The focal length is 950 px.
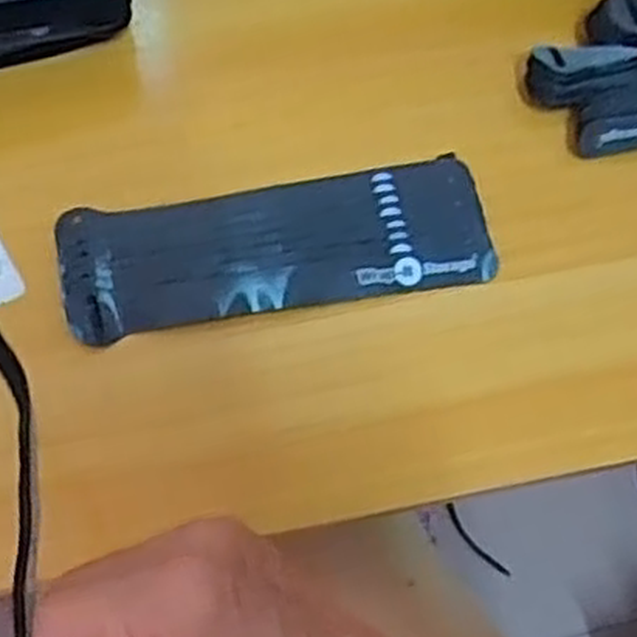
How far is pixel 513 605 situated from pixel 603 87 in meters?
0.57

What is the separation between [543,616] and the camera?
895 millimetres

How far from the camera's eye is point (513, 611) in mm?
896

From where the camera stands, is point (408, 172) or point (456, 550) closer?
point (408, 172)

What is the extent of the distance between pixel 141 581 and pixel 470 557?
709 mm

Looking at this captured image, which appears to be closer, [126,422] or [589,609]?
[126,422]

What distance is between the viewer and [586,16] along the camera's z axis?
1.702 ft

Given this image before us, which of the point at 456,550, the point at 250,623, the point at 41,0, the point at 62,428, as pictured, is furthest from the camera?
the point at 456,550

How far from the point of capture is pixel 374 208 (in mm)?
466

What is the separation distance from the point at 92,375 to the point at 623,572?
0.67 meters

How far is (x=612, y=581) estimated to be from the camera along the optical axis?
36.13 inches

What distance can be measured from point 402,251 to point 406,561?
162 millimetres

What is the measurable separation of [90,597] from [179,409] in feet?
0.57

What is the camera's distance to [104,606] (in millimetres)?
242

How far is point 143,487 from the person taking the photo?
15.91 inches

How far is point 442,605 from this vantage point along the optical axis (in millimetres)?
489

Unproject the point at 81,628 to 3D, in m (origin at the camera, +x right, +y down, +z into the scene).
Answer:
(-0.063, 0.083, 0.245)

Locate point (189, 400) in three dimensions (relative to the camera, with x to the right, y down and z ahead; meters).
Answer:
(-0.057, 0.036, 0.417)

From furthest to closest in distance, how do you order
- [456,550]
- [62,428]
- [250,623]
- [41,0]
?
[456,550] → [41,0] → [62,428] → [250,623]

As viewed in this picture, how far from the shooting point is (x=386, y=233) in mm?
459

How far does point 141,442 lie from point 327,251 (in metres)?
0.13

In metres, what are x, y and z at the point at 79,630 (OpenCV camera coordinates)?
(-0.064, 0.084, 0.246)

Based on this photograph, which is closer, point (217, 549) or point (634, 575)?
point (217, 549)
